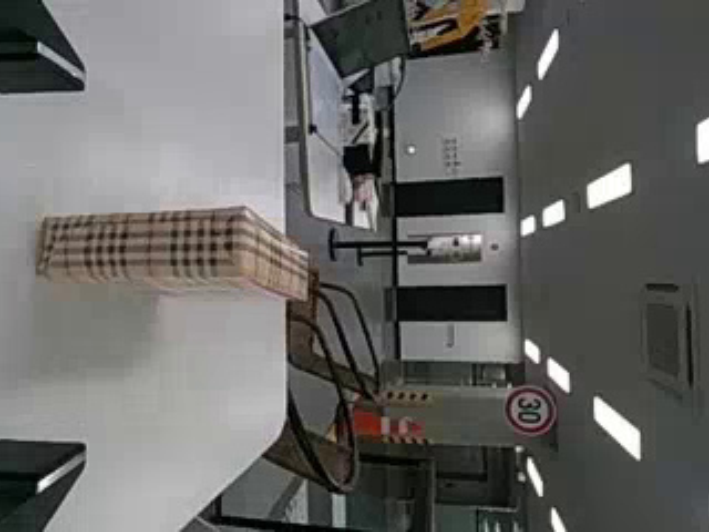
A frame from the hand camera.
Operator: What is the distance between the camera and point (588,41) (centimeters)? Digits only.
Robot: 565.3
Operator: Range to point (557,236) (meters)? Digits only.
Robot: 7.280
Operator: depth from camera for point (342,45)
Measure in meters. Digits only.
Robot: 1.257
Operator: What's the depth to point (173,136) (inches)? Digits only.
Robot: 13.4
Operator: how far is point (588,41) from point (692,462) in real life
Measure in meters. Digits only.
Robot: 4.475
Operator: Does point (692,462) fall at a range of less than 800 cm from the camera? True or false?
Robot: True
